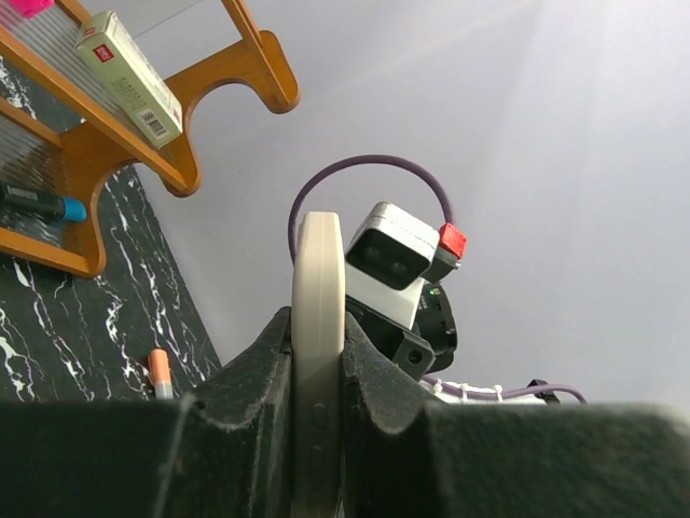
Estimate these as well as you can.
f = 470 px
Looking at this photo, what's the depth of the orange-tipped pen at (160, 372), in cm? Answer: 55.8 centimeters
Which one is farther, camera-wise: the spot at pixel (371, 334) or the spot at pixel (455, 77)? Answer: the spot at pixel (455, 77)
Estimate the extra distance from the camera to the spot at pixel (637, 174) compared with the spot at pixel (244, 36). In cm, please. Answer: 35.2 centimeters
Tell me the distance from the viewpoint to the spot at pixel (240, 179). In cm, please. Answer: 78.8 centimeters
Less than 200 centimeters between the lens and the spot at pixel (154, 223)? Answer: yes
what depth is the spot at pixel (45, 141) at
In cm, please. Answer: 51.9 centimeters
Give me the direct distance from the spot at pixel (244, 36) to the orange-tipped pen at (160, 372). In cm, please. Answer: 39.4 centimeters
